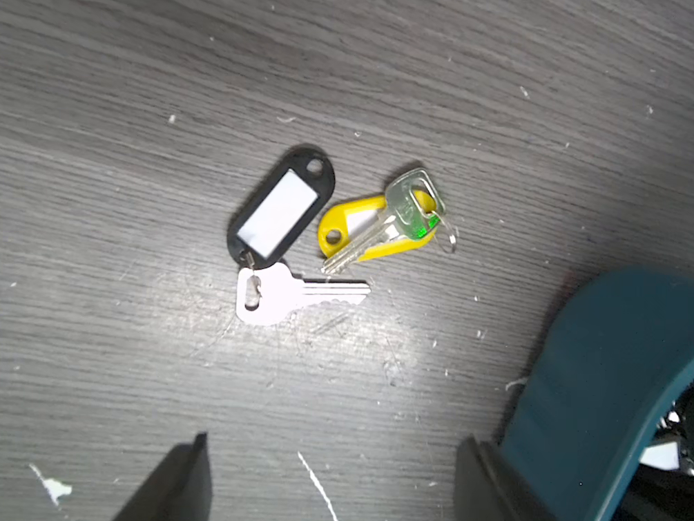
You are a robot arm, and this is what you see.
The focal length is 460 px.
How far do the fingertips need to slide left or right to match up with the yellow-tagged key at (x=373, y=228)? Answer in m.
My estimate is 0.021 m right.

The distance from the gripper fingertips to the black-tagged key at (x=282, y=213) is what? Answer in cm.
9.1 cm.

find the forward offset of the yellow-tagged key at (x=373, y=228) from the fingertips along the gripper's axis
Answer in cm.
Looks like 9.4 cm.

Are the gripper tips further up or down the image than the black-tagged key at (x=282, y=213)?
In the image, the gripper tips appear further down.

